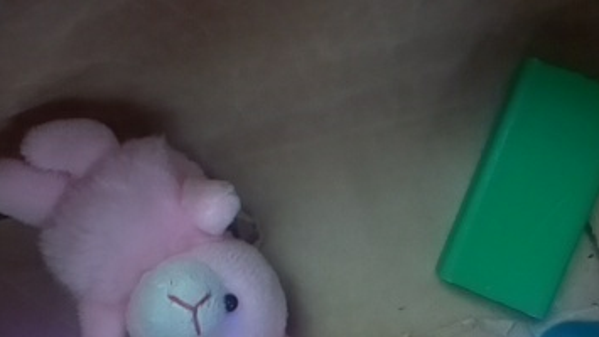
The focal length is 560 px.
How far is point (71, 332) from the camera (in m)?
0.152
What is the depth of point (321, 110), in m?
0.153
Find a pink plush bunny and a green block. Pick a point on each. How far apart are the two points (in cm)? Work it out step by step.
Pink plush bunny: at (176, 270), depth ~ 11.7 cm
Green block: at (539, 182), depth ~ 13.4 cm
Offset across the image ~ 8.6 cm
Depth offset = 13.4 - 11.7 = 1.7 cm
Total distance = sqrt(offset across the image**2 + depth offset**2) = sqrt(8.6**2 + 1.7**2) = 8.8 cm
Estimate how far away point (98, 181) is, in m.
0.123
